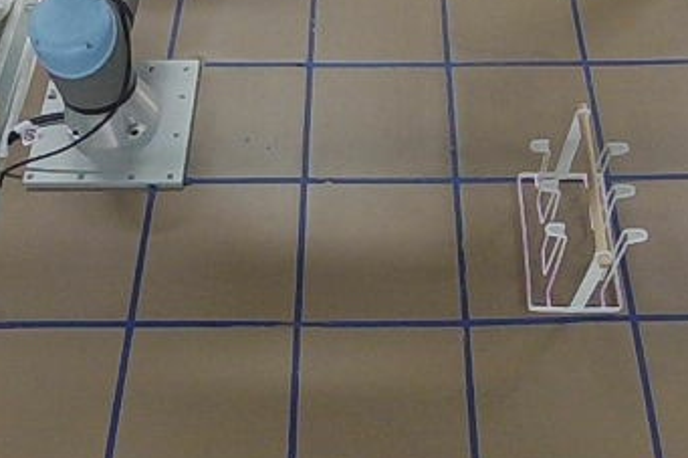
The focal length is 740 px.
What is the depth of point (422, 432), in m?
0.986
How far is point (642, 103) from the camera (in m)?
1.247
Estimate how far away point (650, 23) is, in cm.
134.1
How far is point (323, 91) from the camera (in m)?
1.270
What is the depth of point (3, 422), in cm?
99.7
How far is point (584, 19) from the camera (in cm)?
134.2
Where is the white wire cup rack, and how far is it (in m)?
(574, 251), 1.115 m
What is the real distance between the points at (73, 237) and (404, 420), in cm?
56.9
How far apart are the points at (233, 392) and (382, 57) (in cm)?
62.9
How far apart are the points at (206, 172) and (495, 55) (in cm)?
53.6
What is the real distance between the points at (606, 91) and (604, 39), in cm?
12.1
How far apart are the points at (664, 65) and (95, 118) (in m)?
0.950
